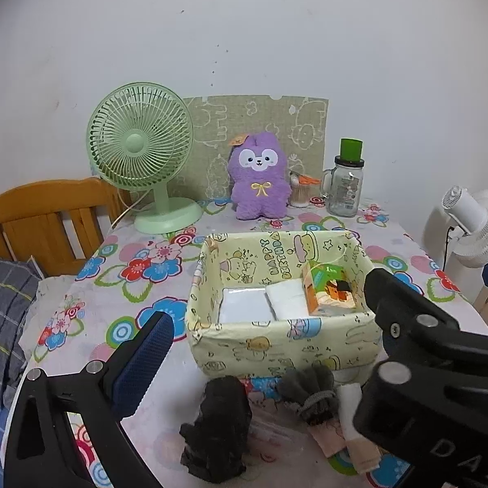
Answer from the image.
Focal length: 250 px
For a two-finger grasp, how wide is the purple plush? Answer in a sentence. The purple plush measures 12.1 cm across.
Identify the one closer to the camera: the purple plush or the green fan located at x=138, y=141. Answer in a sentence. Comparing the purple plush with the green fan located at x=138, y=141, the nearer to the camera is the green fan.
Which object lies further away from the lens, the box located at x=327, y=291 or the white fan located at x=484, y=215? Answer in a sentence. Between the box located at x=327, y=291 and the white fan located at x=484, y=215, the object deeper in the scene is the white fan.
